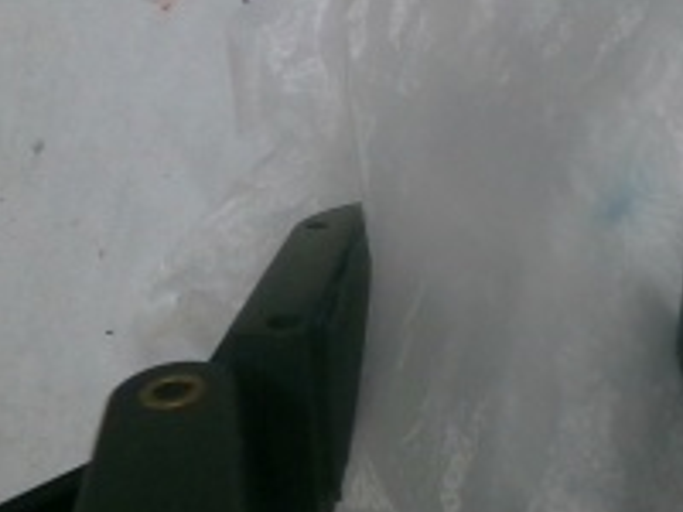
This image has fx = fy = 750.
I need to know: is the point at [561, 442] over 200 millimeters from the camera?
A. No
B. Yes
A.
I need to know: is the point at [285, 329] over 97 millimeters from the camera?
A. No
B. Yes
A.
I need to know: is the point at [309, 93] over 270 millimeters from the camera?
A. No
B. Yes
A.
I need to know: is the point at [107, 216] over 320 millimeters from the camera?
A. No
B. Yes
A.
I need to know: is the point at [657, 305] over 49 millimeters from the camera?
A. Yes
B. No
A.
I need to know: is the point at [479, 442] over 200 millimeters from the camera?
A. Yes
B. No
B.
